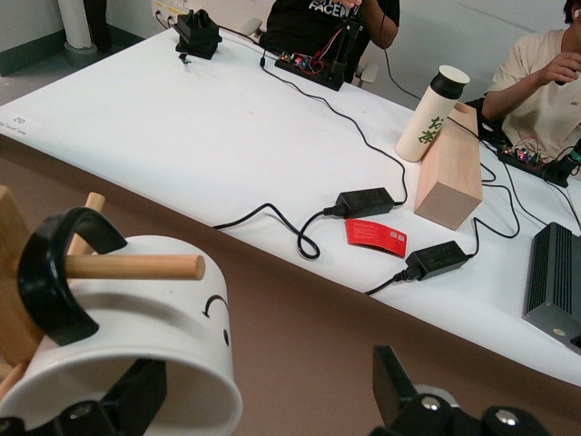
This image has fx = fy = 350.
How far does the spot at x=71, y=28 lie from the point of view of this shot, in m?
The depth is 1.941m.
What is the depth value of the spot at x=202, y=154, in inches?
I'd say 26.7in.
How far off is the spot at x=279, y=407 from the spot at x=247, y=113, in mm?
Looks like 618mm.
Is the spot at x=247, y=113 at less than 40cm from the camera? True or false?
false
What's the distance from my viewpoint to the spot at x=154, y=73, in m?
The depth is 0.827m.
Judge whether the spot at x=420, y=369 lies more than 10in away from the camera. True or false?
true
